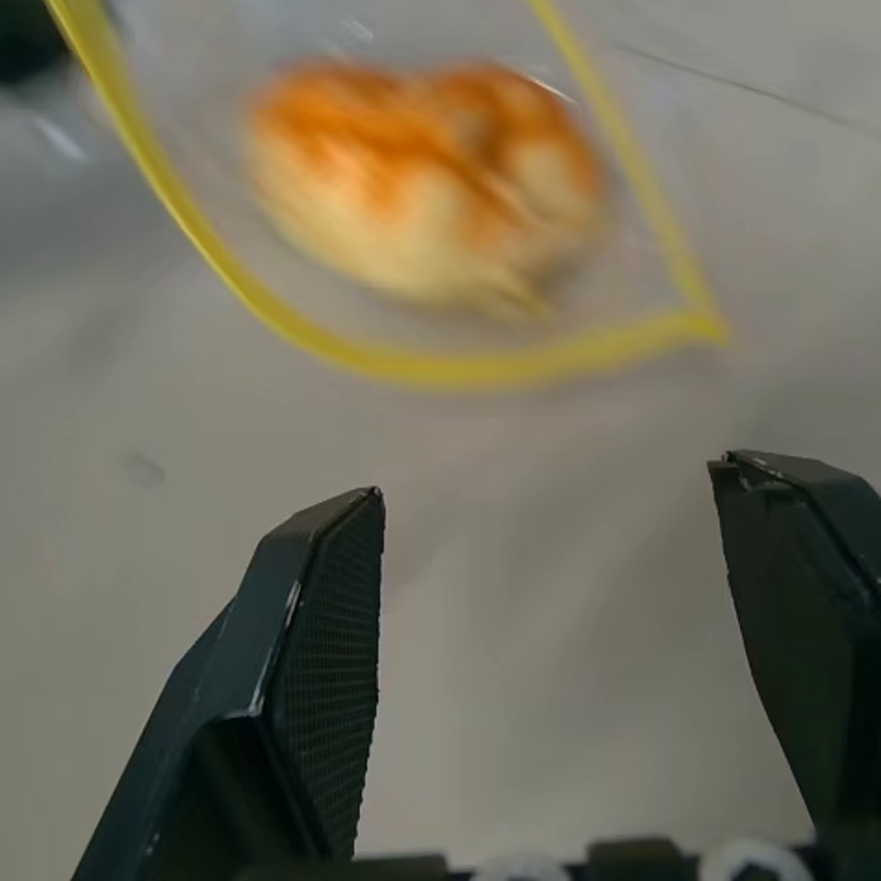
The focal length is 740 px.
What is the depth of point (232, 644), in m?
0.065
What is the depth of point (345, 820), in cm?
7.2
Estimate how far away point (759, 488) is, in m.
0.082
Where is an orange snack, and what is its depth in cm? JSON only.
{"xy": [444, 186], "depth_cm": 19.0}
